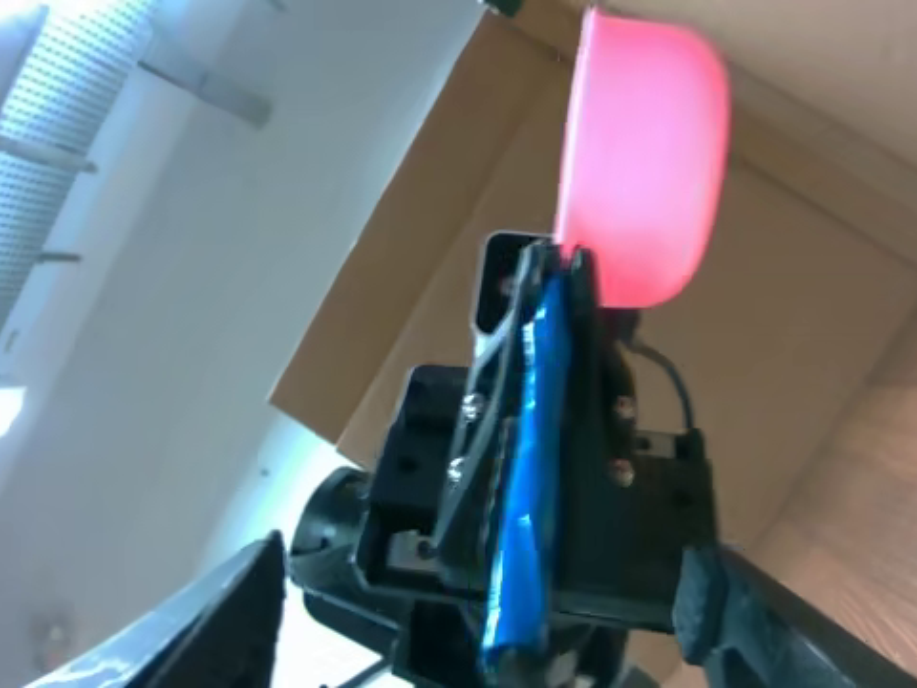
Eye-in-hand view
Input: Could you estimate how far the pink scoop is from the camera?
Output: 13.5 centimetres.
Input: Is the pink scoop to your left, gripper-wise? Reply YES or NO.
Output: NO.
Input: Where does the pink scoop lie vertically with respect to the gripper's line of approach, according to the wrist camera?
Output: 5.3 centimetres up.
